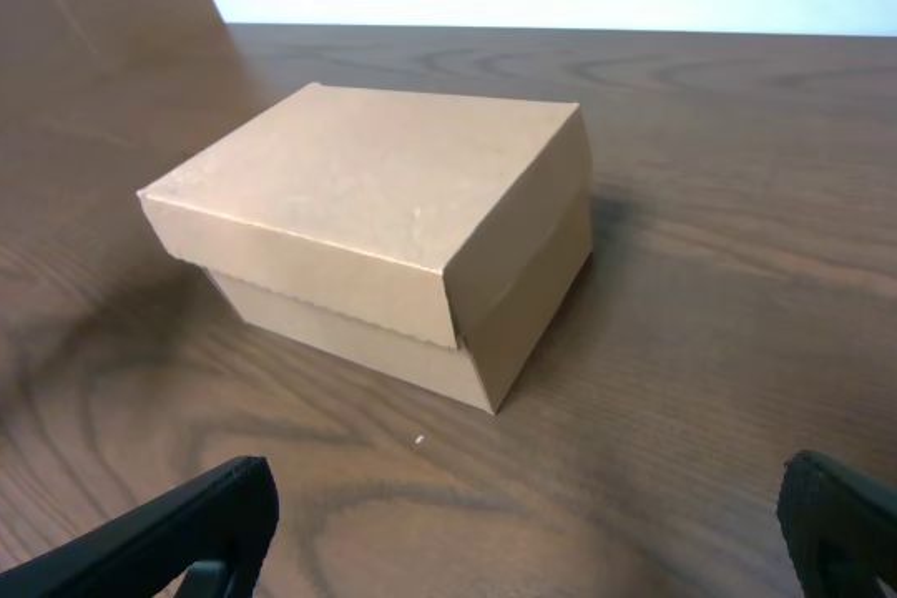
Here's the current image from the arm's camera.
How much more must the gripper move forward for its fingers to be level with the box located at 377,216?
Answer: 0.149 m ahead.
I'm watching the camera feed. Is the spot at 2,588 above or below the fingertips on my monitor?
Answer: The spot at 2,588 appears below the fingertips in the photo.
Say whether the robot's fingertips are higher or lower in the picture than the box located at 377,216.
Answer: The robot's fingertips are lower in the picture.
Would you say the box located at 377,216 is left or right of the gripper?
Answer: From what I can see, left.
